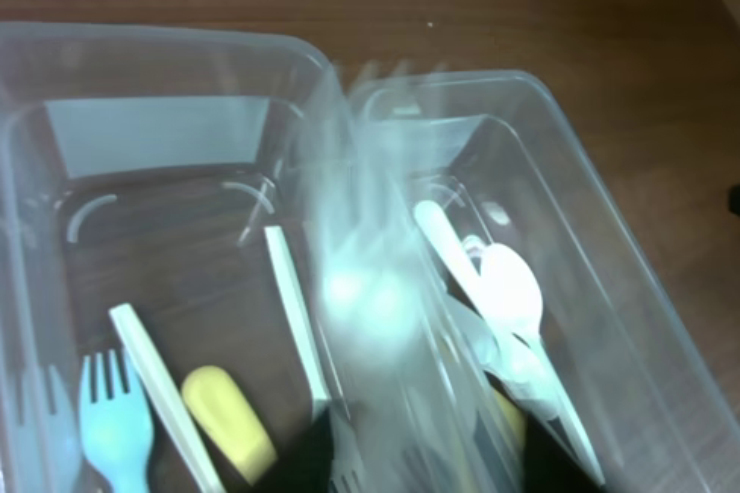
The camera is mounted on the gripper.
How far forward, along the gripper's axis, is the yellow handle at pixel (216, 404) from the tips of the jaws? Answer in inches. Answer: roughly 4.1in
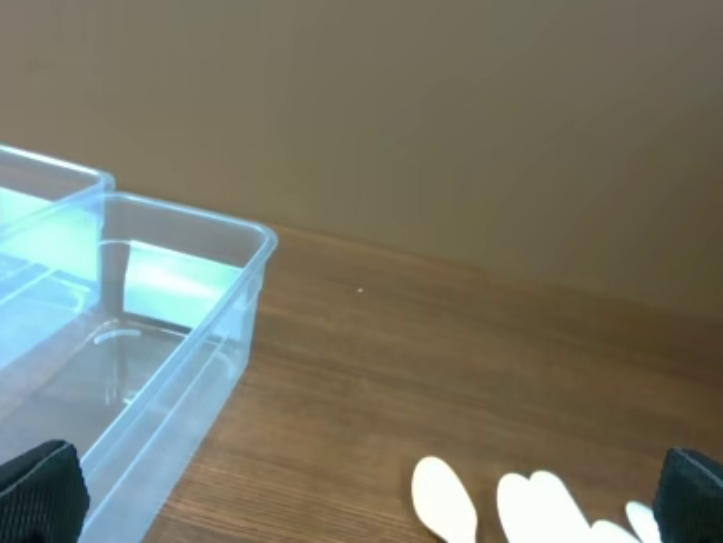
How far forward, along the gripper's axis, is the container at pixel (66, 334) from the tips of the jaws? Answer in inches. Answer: roughly 10.8in
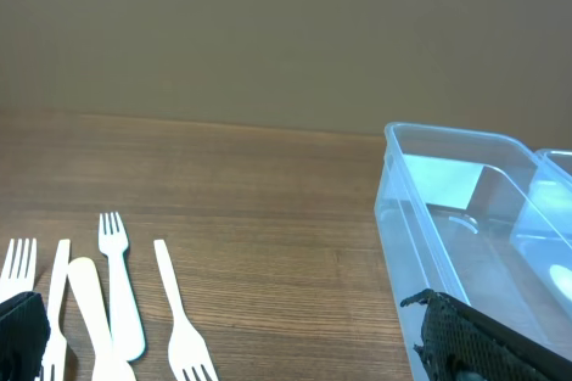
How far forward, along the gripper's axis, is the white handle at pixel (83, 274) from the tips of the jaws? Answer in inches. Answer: roughly 7.1in
